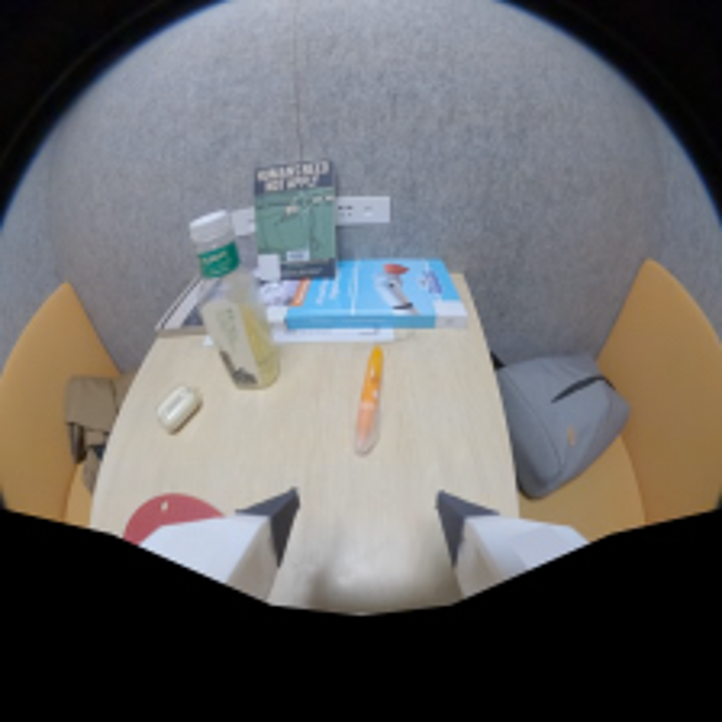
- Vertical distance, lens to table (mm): 244
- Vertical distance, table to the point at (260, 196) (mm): 177
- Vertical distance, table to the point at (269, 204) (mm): 159
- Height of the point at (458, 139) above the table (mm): 271
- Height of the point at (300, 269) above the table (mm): 43
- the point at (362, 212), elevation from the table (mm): 121
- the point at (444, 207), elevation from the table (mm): 135
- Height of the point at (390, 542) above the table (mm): 0
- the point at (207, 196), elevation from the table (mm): 199
